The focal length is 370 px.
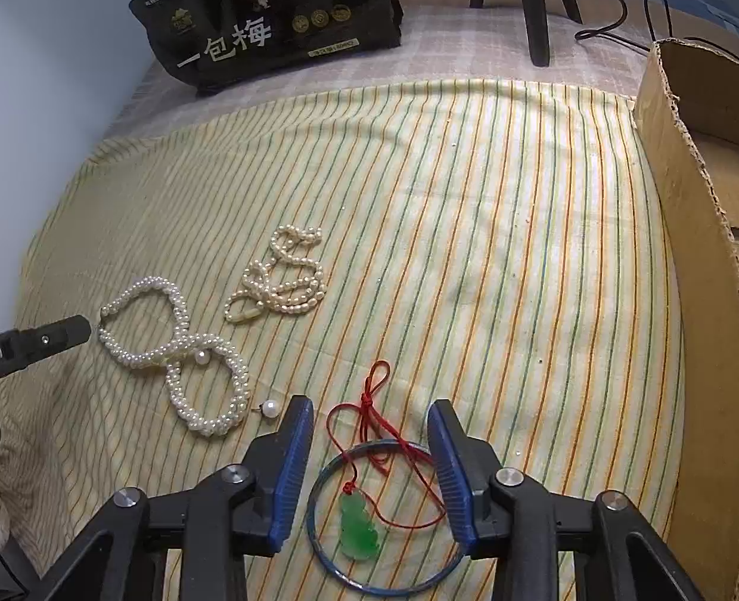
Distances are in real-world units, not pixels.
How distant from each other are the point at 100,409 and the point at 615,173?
1.177ft

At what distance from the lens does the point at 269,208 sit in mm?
219

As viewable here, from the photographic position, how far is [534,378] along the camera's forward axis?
0.138m

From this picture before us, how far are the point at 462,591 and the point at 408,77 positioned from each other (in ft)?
1.017

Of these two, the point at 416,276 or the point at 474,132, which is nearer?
the point at 416,276

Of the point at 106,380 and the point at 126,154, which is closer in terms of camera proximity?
the point at 106,380

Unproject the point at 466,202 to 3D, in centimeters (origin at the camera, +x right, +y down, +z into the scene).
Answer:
(5.0, -5.0, 18.0)

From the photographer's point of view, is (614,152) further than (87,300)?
No

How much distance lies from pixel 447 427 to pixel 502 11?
37.6 centimetres

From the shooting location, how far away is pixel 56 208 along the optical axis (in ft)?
1.103

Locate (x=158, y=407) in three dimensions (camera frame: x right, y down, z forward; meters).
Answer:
(-0.126, 0.063, 0.187)

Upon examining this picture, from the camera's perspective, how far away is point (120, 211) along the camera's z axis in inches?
10.90

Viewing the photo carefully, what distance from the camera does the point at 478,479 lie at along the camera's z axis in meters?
0.074

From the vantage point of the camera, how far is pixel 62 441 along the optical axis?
20.1 cm

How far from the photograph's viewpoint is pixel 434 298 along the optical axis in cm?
16.4

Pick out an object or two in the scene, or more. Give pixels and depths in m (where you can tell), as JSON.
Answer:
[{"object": "twisted white pearl necklace", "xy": [183, 355]}, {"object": "green jade pendant", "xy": [359, 530], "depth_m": 0.131}, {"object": "blue bangle", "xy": [326, 551]}, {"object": "red cord", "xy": [370, 390]}, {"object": "cream bead strand", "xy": [281, 283]}, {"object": "cardboard box", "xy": [701, 277]}]

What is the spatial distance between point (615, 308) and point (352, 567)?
6.32 inches

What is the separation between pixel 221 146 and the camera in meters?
0.262
